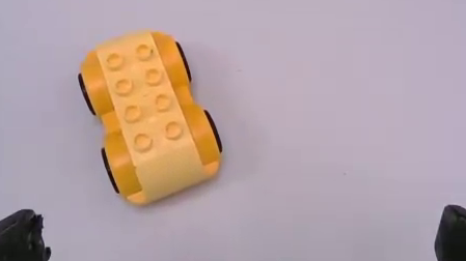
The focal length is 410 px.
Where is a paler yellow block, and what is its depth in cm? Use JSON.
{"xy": [161, 147], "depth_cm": 19.9}
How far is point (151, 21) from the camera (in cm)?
27.4
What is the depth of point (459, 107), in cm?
26.4
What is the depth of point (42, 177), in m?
0.227
